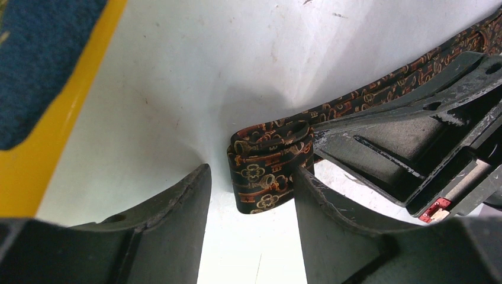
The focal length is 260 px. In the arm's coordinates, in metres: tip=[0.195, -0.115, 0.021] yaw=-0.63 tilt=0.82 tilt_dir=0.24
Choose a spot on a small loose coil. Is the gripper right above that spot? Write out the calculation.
Small loose coil: pixel (266, 165)
Where the gripper would land: (248, 172)
Gap right in the image: about 0.006 m
Gap up in the image: about 0.006 m
Image right, in the arm's axes = (cos(yaw), sin(yaw)) = (cos(-0.63), sin(-0.63)) = (0.808, -0.589)
Image up, in the arm's axes = (-sin(yaw), cos(yaw)) = (0.589, 0.808)
Move = gap right * image right + gap up * image up = 0.006 * (0.808, -0.589) + 0.006 * (0.589, 0.808) = (0.008, 0.001) m
New position = tip + move = (0.195, -0.115) + (0.008, 0.001) = (0.203, -0.114) m
Distance to move = sqrt(0.008^2 + 0.001^2) = 0.008 m
Lined up (within 0.02 m)? 0.008 < 0.02, so yes
